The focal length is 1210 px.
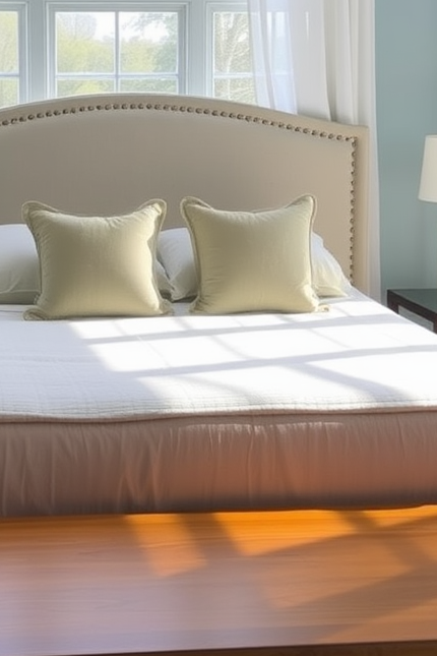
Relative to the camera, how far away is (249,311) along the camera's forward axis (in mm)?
3830

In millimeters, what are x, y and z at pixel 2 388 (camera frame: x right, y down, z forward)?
(-497, 138, 2787)

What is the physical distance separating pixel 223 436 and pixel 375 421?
13.8 inches

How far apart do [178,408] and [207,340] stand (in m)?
0.70

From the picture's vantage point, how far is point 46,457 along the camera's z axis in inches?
103

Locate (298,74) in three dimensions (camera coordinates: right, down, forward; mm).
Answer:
(308, -965, 4574)

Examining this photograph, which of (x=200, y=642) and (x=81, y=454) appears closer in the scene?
(x=200, y=642)

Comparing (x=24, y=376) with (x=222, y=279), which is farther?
(x=222, y=279)

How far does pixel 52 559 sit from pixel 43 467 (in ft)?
0.99

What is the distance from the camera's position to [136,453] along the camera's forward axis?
265cm

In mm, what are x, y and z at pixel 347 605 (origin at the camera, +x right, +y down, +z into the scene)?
(220, 477, 2201)

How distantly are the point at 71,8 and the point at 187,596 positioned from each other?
9.50 ft

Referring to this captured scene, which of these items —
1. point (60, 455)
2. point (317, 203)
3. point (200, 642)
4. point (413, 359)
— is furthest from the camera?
point (317, 203)

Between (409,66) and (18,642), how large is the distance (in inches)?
131

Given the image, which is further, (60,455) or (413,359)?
(413,359)

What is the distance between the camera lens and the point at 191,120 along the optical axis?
4435mm

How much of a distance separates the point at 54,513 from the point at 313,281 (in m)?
1.68

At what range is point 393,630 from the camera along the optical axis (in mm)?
2106

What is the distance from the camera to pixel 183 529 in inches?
100

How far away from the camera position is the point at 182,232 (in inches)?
164

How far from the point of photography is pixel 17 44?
4.50 meters

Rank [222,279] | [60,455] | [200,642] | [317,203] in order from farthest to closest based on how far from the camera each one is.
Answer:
1. [317,203]
2. [222,279]
3. [60,455]
4. [200,642]

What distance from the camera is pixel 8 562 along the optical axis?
2339 mm
